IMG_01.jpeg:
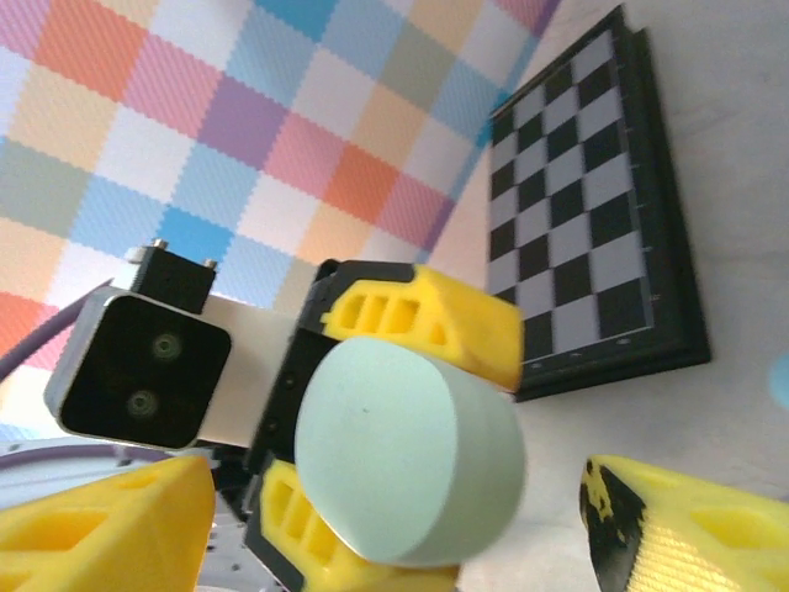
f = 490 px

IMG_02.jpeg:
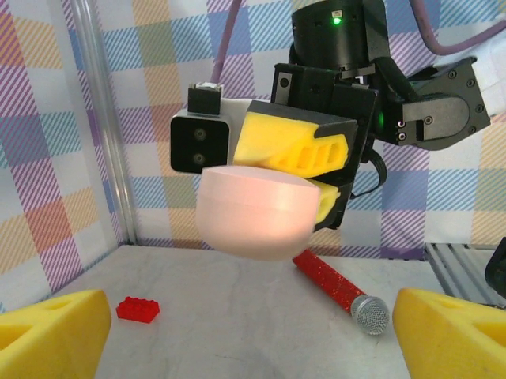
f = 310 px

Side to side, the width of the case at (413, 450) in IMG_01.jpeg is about 53 mm.
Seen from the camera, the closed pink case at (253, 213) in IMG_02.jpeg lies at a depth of 109 mm.
